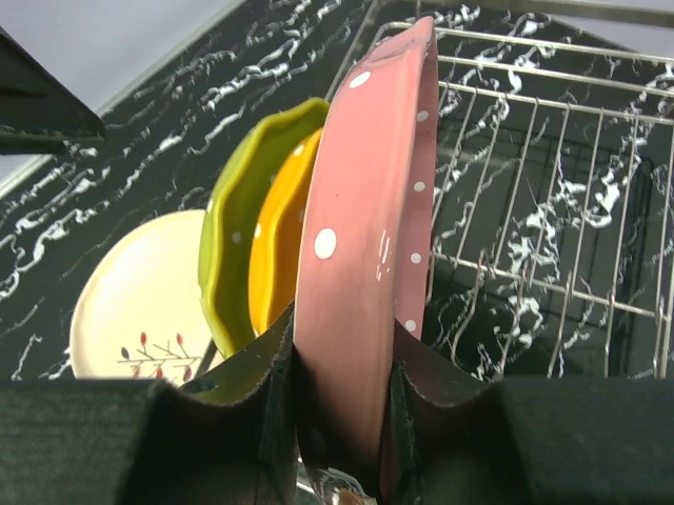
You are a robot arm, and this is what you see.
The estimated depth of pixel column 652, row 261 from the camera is 0.350 m.
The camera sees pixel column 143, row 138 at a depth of 0.490 m.
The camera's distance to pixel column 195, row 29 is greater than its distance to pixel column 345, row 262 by 0.469 m.
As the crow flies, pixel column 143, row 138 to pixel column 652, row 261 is 0.542 m.
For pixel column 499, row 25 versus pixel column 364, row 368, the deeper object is pixel column 499, row 25.
